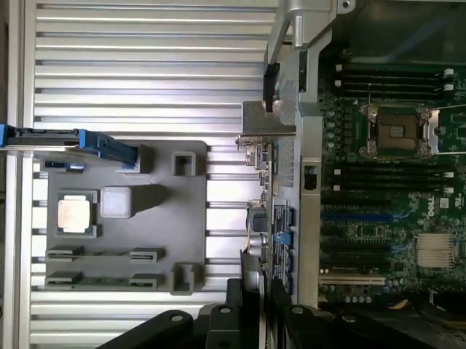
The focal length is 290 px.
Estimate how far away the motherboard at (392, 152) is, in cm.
39.0
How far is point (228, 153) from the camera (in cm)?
40.6
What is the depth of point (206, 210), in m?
0.404
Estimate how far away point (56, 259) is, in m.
0.368
